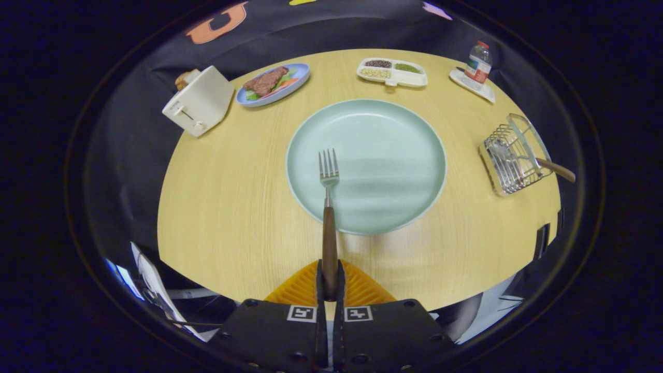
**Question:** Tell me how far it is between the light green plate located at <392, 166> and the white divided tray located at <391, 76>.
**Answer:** The distance is about 24.8 centimetres.

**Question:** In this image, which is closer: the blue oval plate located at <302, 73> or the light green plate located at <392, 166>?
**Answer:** I'd say the light green plate.

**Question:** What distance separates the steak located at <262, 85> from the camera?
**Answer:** Its depth is about 29.4 centimetres.

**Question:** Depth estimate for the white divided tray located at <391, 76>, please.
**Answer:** The white divided tray located at <391, 76> sits about 25.6 centimetres away.

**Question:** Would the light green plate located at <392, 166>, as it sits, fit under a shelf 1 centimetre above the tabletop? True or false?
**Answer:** False

